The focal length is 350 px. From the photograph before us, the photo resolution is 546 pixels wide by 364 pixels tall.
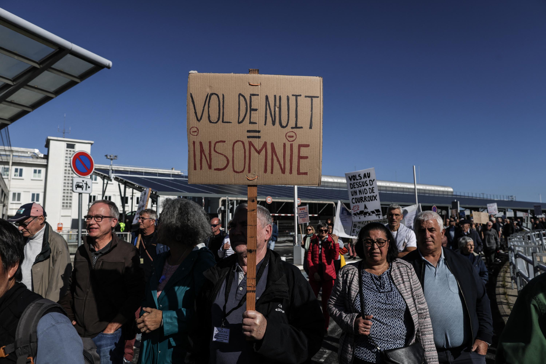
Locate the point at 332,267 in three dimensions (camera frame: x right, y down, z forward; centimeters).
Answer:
(105, 151, 612)

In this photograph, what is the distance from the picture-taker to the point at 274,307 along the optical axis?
204cm

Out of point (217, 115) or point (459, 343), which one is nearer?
point (217, 115)

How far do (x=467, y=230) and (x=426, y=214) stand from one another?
9.34 meters

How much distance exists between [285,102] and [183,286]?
1449mm

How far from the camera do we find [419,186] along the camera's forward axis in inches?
2648

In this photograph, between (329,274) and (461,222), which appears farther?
(461,222)

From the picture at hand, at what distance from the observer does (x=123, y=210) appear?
2120 cm

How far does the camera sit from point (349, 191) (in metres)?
8.04

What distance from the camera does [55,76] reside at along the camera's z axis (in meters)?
4.88

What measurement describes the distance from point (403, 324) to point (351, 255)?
10.8 metres

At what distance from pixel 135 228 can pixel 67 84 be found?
3256 millimetres

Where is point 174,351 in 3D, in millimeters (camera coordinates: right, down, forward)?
(-654, 1132, 2324)

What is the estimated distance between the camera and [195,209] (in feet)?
9.29

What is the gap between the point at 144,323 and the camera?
2.21 m

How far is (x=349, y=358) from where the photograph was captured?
8.27ft

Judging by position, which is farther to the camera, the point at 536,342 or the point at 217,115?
the point at 217,115

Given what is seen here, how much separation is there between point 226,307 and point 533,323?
1.51 meters

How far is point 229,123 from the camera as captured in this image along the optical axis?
2.10 metres

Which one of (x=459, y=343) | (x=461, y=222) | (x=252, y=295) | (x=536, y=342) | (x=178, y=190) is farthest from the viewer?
(x=178, y=190)

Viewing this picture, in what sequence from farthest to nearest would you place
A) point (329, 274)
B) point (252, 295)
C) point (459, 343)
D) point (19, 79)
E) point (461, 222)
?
point (461, 222) > point (329, 274) > point (19, 79) > point (459, 343) > point (252, 295)

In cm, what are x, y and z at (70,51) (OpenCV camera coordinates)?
(-254, -164, 439)

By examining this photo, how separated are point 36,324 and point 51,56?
4113 mm
